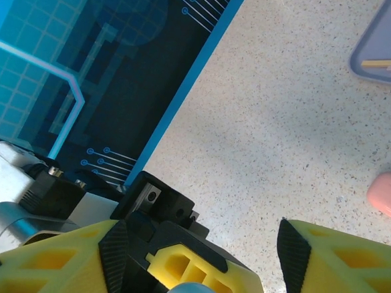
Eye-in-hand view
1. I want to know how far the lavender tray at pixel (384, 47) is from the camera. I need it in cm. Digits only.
35.0
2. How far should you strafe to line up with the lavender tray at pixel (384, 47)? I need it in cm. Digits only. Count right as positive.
25.0
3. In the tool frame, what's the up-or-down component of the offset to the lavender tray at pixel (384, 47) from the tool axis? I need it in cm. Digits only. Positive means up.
2.5
